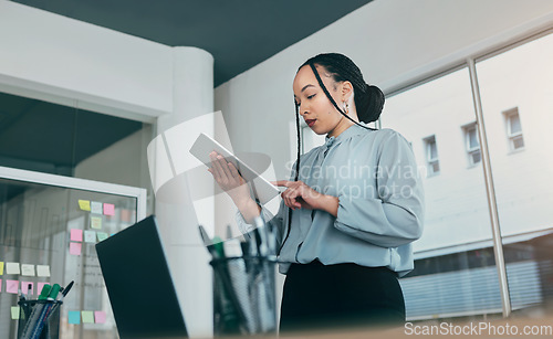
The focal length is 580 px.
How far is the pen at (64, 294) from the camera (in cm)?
159.3
